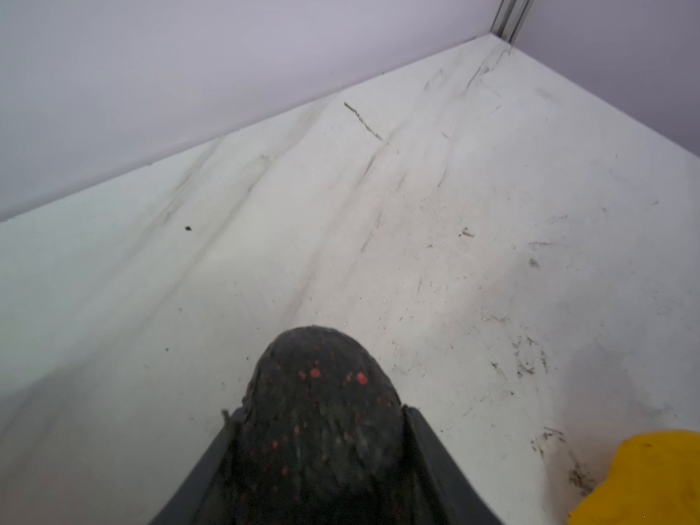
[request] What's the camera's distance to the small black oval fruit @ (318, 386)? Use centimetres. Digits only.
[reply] 7.1
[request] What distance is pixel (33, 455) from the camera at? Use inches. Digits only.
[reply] 6.3
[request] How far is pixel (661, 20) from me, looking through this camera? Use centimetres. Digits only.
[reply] 37.7
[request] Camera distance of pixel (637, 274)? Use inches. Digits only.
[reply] 10.0
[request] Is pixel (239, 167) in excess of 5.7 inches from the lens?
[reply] Yes
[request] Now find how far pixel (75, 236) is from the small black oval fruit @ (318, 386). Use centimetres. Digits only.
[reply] 27.9
